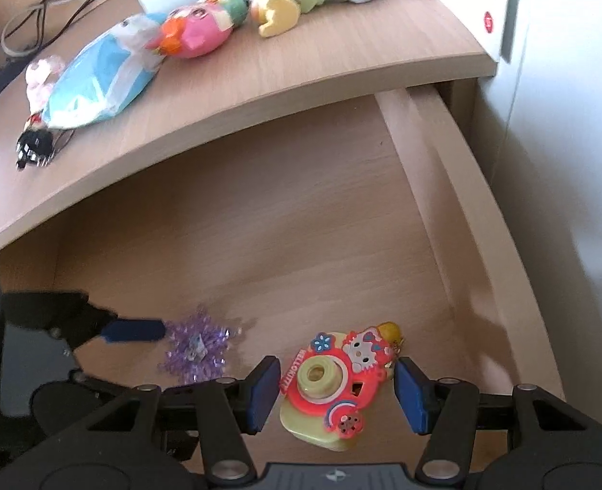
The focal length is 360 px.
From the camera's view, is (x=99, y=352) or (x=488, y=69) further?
(x=99, y=352)

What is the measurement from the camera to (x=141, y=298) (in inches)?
11.03

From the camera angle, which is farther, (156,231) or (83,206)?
(83,206)

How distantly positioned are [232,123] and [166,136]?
0.036 m

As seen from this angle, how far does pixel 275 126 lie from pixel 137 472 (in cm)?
32.0

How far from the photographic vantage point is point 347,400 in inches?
4.71

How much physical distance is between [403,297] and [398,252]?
0.108ft

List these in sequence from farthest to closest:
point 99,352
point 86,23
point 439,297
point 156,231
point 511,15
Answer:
point 86,23, point 156,231, point 99,352, point 439,297, point 511,15

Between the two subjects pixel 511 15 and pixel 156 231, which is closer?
pixel 511 15

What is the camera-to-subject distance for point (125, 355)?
26.0cm

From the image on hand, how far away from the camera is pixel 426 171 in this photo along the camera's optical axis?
197 millimetres

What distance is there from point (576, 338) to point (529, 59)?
0.145 meters

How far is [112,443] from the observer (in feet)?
0.184

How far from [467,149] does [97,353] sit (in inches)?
12.46

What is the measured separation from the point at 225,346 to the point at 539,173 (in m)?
0.224

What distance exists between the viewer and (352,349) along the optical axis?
13.2cm

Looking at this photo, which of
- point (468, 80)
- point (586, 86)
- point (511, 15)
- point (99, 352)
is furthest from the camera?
point (99, 352)

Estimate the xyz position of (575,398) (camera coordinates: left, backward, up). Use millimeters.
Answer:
(-156, -147, -85)

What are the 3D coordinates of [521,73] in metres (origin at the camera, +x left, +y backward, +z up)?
(-0.105, -0.139, 0.089)

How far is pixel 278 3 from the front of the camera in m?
0.181

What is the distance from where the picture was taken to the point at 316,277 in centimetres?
24.6

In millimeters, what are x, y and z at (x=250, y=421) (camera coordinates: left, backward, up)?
(15, -88, -47)

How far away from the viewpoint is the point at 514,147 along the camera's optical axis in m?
0.172
